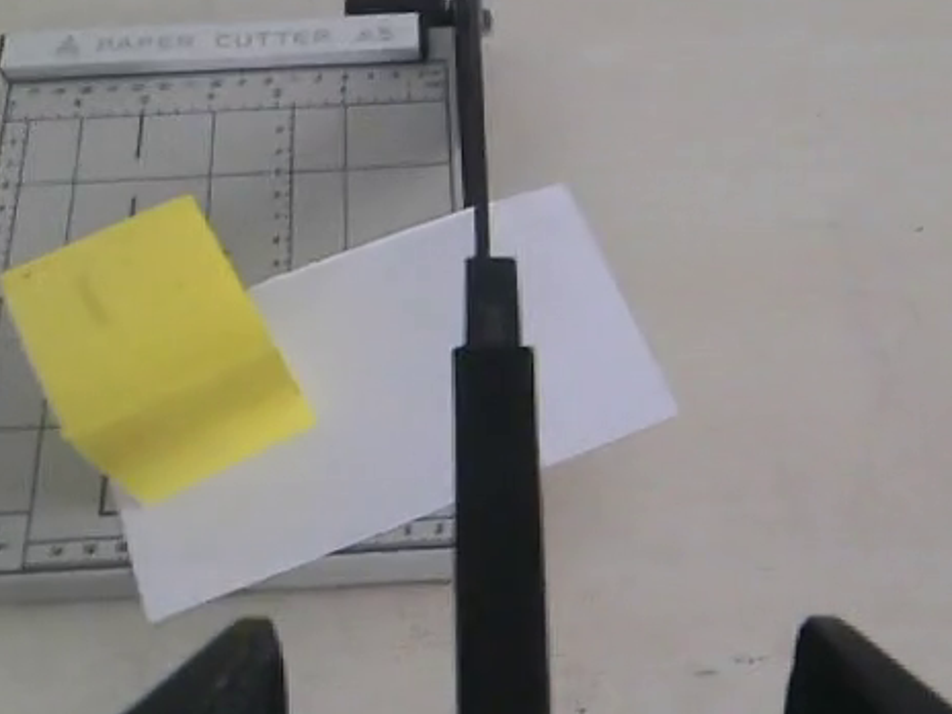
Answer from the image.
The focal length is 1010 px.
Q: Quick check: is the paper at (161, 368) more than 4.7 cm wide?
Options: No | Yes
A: Yes
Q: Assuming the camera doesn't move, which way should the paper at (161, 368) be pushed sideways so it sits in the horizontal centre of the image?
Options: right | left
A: right
